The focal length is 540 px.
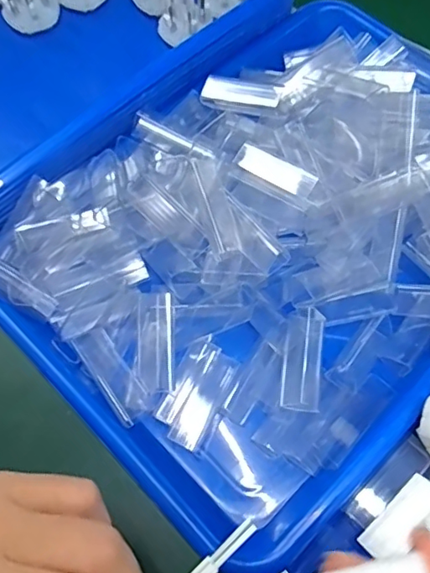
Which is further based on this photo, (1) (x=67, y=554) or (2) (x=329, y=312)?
(2) (x=329, y=312)

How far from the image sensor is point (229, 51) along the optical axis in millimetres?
383

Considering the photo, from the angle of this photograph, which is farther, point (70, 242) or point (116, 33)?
point (116, 33)

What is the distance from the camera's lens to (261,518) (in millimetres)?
276

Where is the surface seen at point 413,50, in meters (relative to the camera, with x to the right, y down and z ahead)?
(0.133, -0.157, 0.359)

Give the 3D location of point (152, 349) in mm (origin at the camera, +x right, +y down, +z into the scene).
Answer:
(-35, 37, 313)

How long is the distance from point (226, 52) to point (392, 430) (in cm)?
27.5

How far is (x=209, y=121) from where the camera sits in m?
0.366

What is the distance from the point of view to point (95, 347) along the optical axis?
0.318 m

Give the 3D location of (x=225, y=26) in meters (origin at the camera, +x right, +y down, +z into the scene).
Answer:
(0.008, -0.177, 0.375)

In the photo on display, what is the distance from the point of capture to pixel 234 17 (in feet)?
1.237

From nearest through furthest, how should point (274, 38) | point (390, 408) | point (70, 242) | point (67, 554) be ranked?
point (67, 554), point (390, 408), point (70, 242), point (274, 38)

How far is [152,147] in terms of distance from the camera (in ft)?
1.203

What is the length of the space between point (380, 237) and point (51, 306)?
0.203 meters

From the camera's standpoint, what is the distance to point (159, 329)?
314 millimetres

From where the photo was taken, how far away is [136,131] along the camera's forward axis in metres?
0.358

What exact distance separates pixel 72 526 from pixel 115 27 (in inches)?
14.31

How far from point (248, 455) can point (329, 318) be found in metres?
0.093

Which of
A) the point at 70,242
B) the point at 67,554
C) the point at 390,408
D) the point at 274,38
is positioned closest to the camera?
the point at 67,554

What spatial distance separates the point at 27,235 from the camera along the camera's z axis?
31.7 centimetres

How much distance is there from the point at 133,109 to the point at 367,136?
5.91 inches

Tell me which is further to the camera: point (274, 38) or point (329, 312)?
point (274, 38)

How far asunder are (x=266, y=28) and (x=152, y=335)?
0.788 ft
